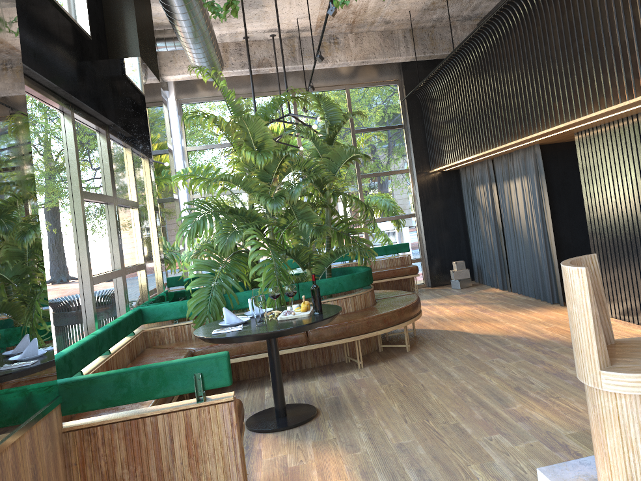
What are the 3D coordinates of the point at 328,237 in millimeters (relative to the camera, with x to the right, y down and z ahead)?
(94, -33, 6733)

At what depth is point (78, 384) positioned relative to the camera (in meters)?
2.93

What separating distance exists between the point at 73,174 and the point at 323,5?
4.67 meters

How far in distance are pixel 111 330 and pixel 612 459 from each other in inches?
145

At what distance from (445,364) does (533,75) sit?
3104 mm

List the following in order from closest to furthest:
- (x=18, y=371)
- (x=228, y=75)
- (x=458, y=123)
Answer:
(x=18, y=371)
(x=458, y=123)
(x=228, y=75)

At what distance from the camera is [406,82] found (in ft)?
33.0

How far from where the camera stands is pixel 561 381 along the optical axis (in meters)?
4.28

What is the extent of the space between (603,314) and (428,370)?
2.75 metres

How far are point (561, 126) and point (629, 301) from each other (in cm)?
189

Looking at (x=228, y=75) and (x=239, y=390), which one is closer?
(x=239, y=390)

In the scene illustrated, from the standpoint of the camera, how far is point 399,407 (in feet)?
14.1

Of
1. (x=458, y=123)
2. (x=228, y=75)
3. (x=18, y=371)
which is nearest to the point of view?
(x=18, y=371)

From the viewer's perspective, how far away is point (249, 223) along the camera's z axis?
5.99 metres

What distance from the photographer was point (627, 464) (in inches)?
86.4

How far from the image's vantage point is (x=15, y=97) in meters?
2.74

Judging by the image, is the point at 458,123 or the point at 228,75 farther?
the point at 228,75

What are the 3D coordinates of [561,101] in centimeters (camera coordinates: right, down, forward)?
(233, -133, 531)

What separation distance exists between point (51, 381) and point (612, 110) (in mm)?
4399

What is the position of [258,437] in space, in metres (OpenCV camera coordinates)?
(-0.42, 1.36, 4.21)

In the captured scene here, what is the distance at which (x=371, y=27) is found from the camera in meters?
9.14

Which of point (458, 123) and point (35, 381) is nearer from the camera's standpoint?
point (35, 381)

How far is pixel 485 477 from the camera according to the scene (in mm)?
3041
